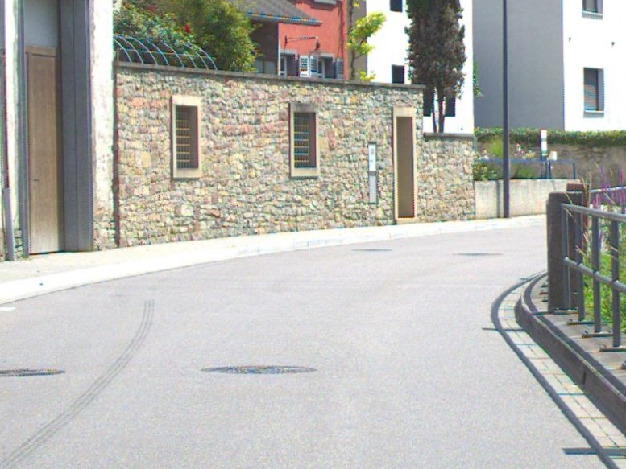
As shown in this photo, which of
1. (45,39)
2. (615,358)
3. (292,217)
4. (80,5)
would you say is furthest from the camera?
(292,217)

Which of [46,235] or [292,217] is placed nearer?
[46,235]

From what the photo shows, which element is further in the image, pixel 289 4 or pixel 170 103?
pixel 289 4

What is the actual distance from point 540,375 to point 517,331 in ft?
16.9

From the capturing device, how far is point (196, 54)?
49740mm

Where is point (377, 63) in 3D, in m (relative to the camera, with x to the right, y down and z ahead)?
(1.47, -3.89, 63.07)

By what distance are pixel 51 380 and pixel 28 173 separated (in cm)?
2005

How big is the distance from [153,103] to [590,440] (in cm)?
2981

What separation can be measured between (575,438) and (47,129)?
25.2 metres

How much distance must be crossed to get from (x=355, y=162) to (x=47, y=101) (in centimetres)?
1488

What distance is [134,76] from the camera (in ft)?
145

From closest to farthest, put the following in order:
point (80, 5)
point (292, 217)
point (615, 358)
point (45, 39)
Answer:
point (615, 358) → point (45, 39) → point (80, 5) → point (292, 217)

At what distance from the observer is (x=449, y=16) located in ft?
199

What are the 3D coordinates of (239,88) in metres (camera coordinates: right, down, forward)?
(-1.28, -2.57, 48.67)

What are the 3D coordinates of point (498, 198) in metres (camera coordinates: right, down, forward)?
(4.13, -0.80, 61.53)

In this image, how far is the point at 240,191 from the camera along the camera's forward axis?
160 ft

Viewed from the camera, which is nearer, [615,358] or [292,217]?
[615,358]

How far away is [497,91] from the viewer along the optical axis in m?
70.0

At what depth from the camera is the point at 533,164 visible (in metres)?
64.6

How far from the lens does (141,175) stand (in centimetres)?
4438

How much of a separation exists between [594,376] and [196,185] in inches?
1061

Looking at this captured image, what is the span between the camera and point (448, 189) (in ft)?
192

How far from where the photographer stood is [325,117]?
53.2 metres
